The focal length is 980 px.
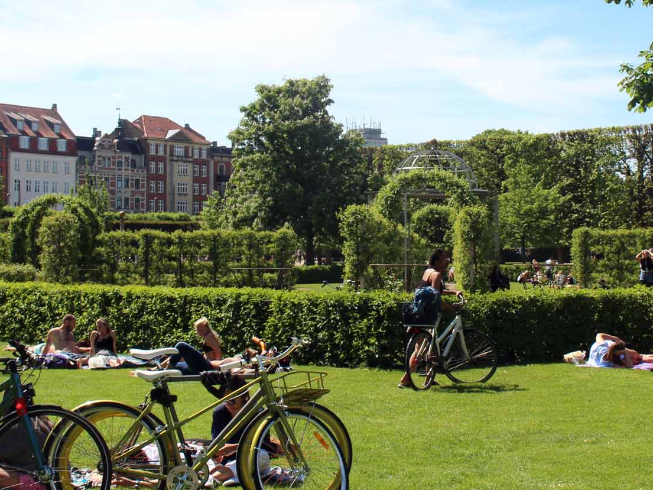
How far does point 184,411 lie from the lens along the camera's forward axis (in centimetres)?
1043

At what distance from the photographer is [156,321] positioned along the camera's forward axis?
17.4 metres

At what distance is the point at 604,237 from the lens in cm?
2597

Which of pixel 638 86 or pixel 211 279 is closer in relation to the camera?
pixel 638 86

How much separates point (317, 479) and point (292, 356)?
9.07 meters

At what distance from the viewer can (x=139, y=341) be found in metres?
17.8

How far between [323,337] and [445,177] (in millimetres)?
17565

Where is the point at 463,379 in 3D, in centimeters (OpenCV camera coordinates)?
(185, 180, 1321)

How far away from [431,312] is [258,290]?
4440mm

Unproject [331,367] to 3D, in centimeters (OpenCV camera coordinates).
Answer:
(10, 185, 1504)

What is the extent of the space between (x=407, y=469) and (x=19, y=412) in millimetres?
3061

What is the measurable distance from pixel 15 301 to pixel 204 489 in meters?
14.1

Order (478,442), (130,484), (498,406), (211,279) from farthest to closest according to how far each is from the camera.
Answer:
1. (211,279)
2. (498,406)
3. (478,442)
4. (130,484)

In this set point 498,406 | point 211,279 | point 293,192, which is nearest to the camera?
point 498,406

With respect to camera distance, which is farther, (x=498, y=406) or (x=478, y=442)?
(x=498, y=406)

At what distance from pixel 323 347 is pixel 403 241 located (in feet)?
40.7

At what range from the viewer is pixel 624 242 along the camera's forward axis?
25740 mm

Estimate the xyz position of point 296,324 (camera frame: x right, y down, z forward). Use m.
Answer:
(-0.44, 1.23, 15.66)

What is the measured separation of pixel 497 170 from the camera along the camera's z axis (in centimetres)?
5007

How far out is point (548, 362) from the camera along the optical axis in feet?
50.1

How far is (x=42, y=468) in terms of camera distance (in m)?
6.15

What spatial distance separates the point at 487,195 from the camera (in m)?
38.7
